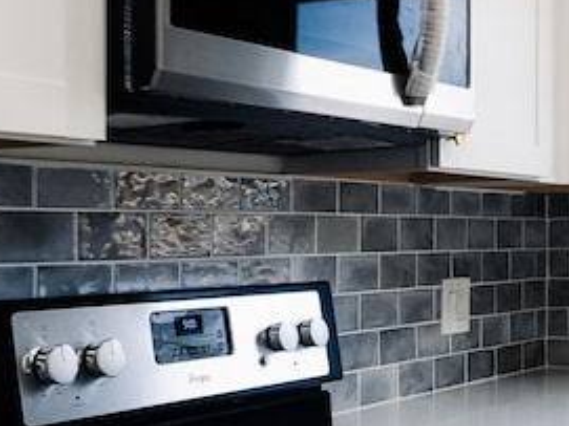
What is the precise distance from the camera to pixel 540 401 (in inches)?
94.2

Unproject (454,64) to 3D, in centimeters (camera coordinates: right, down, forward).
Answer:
(27, -24, 187)

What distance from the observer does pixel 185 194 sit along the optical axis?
1.93 meters

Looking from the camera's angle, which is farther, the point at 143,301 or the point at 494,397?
the point at 494,397

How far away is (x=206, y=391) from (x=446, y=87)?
1.94 feet

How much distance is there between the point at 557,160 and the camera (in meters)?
2.40

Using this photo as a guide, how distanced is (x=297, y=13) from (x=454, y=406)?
1.09m

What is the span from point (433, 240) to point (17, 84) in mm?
1438

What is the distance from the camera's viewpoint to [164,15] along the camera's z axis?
4.33ft

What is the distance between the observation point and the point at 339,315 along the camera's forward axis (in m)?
2.25

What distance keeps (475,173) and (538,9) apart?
1.43 feet

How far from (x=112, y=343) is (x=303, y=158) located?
58 centimetres

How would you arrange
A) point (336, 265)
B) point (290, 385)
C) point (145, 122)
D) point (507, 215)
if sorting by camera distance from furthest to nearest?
1. point (507, 215)
2. point (336, 265)
3. point (290, 385)
4. point (145, 122)

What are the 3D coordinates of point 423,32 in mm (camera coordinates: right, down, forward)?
(199, -259, 1701)

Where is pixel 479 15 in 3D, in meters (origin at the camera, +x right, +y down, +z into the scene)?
(0.34, -0.34, 2.06)

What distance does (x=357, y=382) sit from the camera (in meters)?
2.29

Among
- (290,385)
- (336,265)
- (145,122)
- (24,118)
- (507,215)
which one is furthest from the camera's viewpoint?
(507,215)

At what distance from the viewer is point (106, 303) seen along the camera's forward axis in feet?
5.43

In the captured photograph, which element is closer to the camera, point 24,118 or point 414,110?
point 24,118

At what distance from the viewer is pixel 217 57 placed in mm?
1379

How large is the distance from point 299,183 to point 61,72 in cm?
92

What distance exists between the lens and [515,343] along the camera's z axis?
9.42 feet
